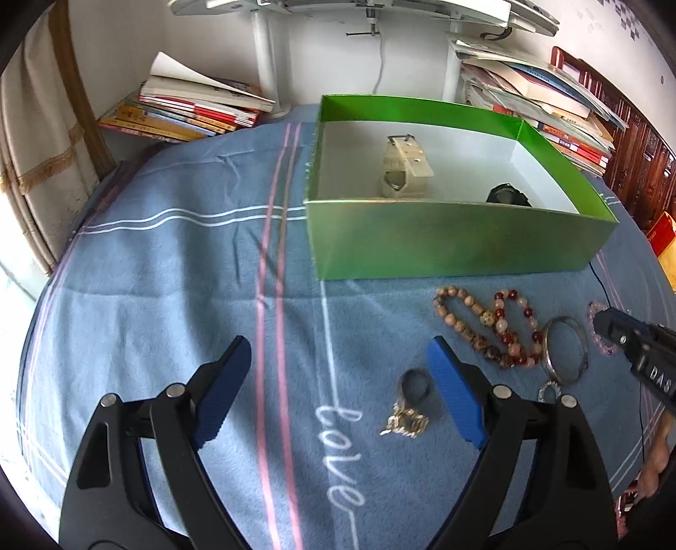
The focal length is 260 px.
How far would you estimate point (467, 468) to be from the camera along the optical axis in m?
0.105

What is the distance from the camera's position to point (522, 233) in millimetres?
142

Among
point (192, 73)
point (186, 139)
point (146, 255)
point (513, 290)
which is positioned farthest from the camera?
point (186, 139)

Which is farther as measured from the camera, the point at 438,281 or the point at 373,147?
the point at 373,147

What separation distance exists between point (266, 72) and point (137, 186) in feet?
0.940

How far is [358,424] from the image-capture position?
0.425ft

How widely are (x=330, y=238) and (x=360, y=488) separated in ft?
0.483

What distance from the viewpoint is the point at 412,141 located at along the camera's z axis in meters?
0.204

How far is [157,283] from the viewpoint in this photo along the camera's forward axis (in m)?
0.190

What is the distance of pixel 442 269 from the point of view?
0.581ft

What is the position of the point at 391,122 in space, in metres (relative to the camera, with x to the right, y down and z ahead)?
(0.066, -0.175, 0.274)

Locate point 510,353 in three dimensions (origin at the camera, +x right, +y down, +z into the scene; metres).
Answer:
(0.116, 0.057, 0.139)

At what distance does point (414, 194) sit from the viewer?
214 mm

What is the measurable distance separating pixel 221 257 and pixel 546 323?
276 millimetres

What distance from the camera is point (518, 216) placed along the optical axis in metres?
0.131

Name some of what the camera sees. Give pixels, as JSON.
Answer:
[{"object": "dark ring", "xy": [416, 383]}]

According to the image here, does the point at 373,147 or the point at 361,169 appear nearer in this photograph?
the point at 361,169

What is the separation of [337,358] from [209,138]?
381mm
